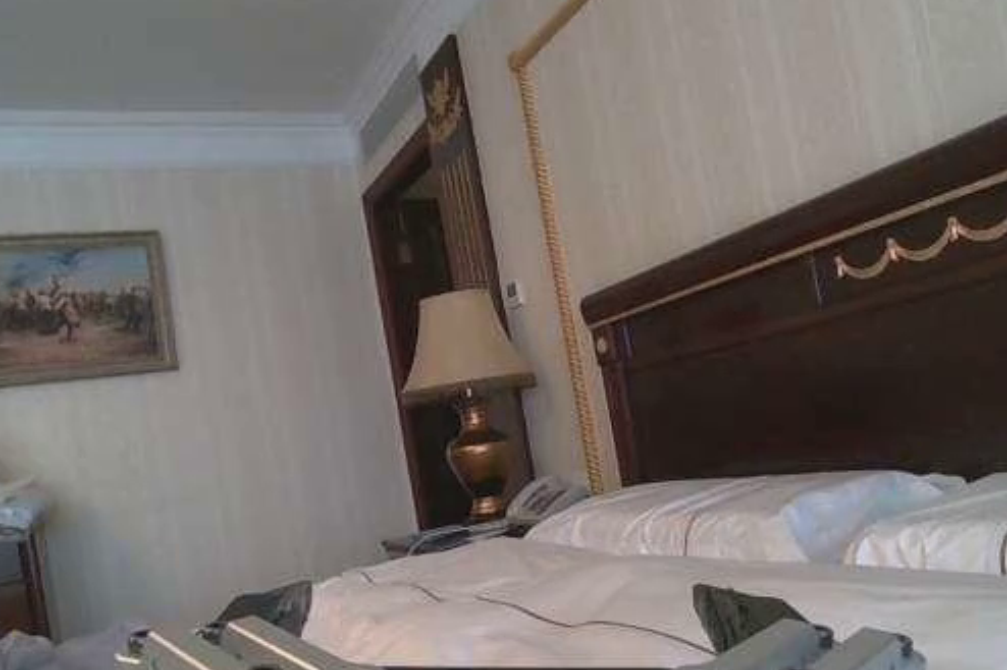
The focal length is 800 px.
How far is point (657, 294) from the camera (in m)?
1.902
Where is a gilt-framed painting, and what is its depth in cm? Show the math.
Pixel: (54, 306)
Opposite edges: (54, 235), (68, 379)
Size in the image = sqrt((68 - 54)^2 + (379 - 235)^2) = 145 px
Actual size ≈ 60.2 cm
Depth = focal length * actual size / size in the image = 800 * 60.2 / 145 = 332.1 cm
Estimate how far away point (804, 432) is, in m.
1.594
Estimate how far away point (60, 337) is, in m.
3.252
